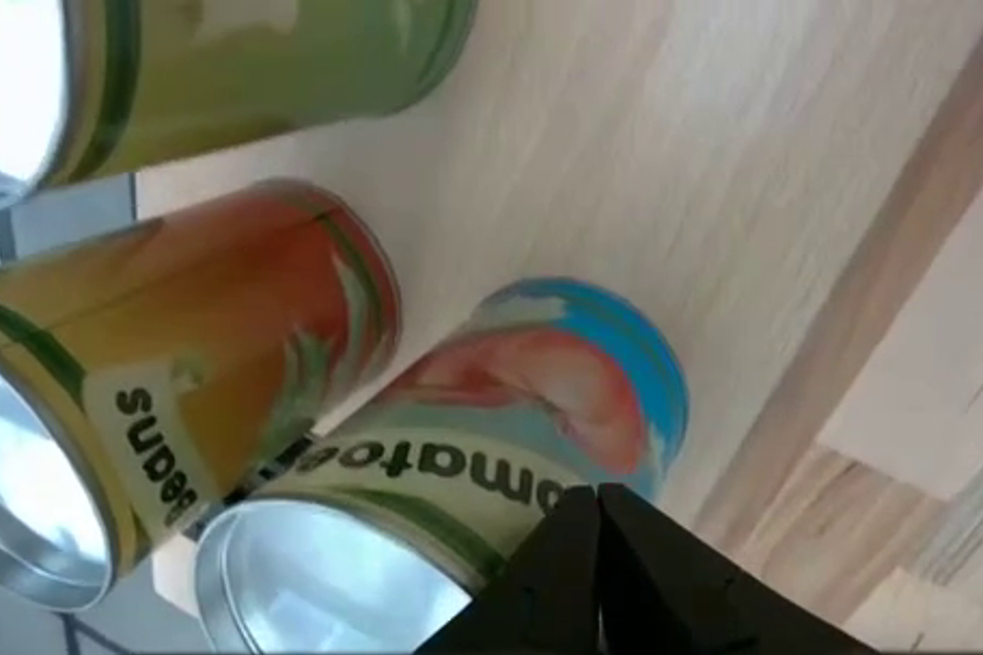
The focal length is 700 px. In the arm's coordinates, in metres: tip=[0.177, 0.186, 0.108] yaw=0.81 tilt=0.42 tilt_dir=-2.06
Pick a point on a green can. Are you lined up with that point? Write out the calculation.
Green can: pixel (5, 98)
Spot straight below the gripper: (689, 346)
Gap right in the picture ~ -0.076 m
Gap up in the picture ~ 0.060 m
Picture right, in the arm's axes = (cos(yaw), sin(yaw)) = (cos(0.81), sin(0.81)) = (0.689, 0.724)
Picture up, in the arm's axes = (-sin(yaw), cos(yaw)) = (-0.724, 0.689)
Move = gap right * picture right + gap up * picture up = -0.076 * (0.689, 0.724) + 0.060 * (-0.724, 0.689) = (-0.096, -0.014) m
New position = tip + move = (0.177, 0.186) + (-0.096, -0.014) = (0.081, 0.172) m
Distance to move = sqrt((-0.096)**2 + (-0.014)**2) = 0.097 m
Lined up (within 0.02 m)? 0.097 >= 0.02, so no
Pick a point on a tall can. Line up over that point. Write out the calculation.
Tall can: pixel (76, 388)
Spot straight below the gripper: (689, 346)
Gap right in the picture ~ -0.087 m
Gap up in the picture ~ 0.013 m, after correcting for the viewing angle (in raw pixels, the point is below the landing spot)
Picture right, in the arm's axes = (cos(yaw), sin(yaw)) = (cos(0.81), sin(0.81)) = (0.689, 0.724)
Picture up, in the arm's axes = (-sin(yaw), cos(yaw)) = (-0.724, 0.689)
Move = gap right * picture right + gap up * picture up = -0.087 * (0.689, 0.724) + 0.013 * (-0.724, 0.689) = (-0.069, -0.054) m
New position = tip + move = (0.177, 0.186) + (-0.069, -0.054) = (0.108, 0.132) m
Distance to move = sqrt((-0.069)**2 + (-0.054)**2) = 0.088 m
Lined up before moving (within 0.02 m)? 0.088 >= 0.02, so no
